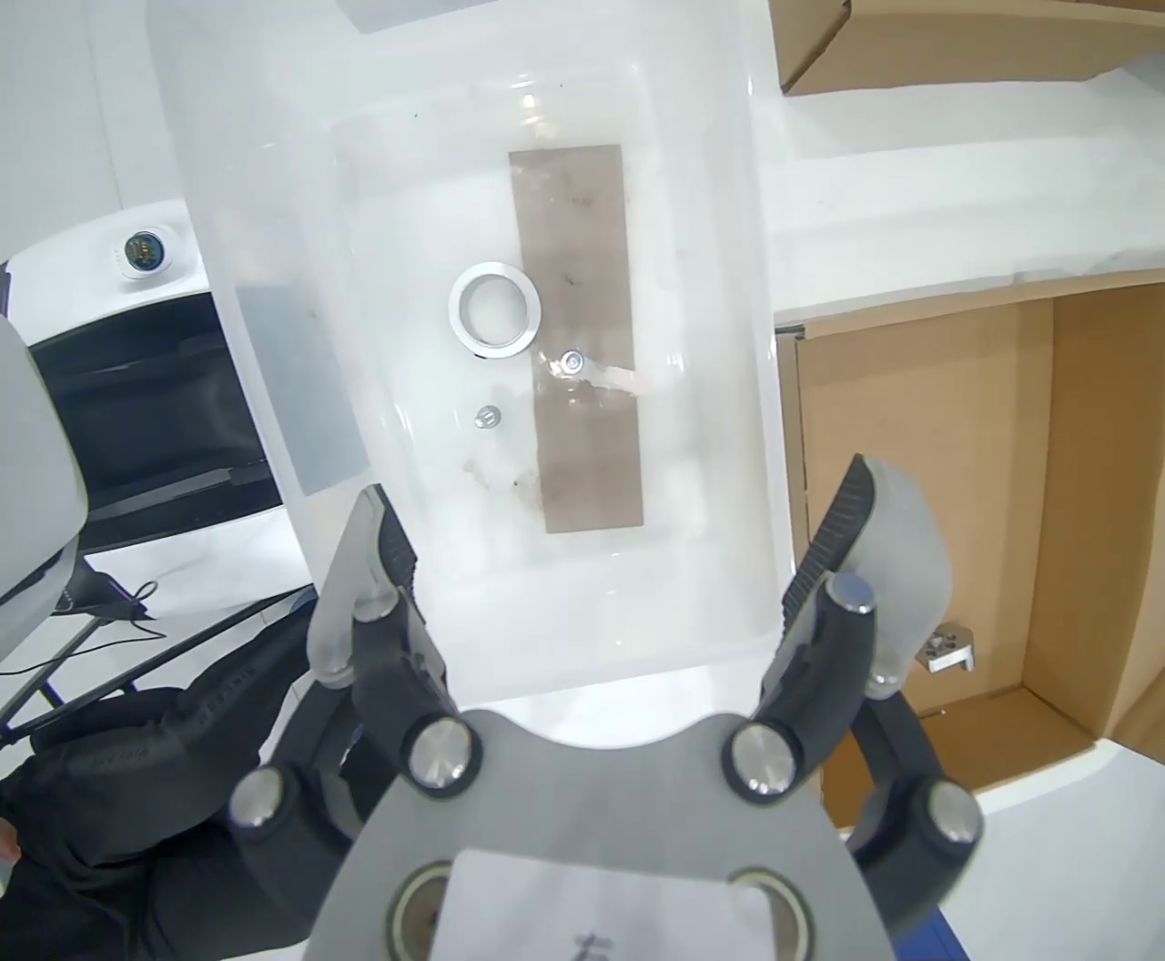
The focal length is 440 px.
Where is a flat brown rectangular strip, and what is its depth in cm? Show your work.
Pixel: (574, 229)
Edges: (565, 150), (594, 529)
Size in pixels = √((594 - 565)² + (529 - 150)²) = 380 px
Real size ≈ 21.5 cm
Distance from the camera = focal length · real size / size in pixels = 440 · 21.5 / 380 = 24.9 cm
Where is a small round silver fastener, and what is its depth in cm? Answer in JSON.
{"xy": [571, 362], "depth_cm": 25.2}
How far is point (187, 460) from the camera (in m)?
0.589
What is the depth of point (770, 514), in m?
0.179
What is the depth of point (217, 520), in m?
0.611
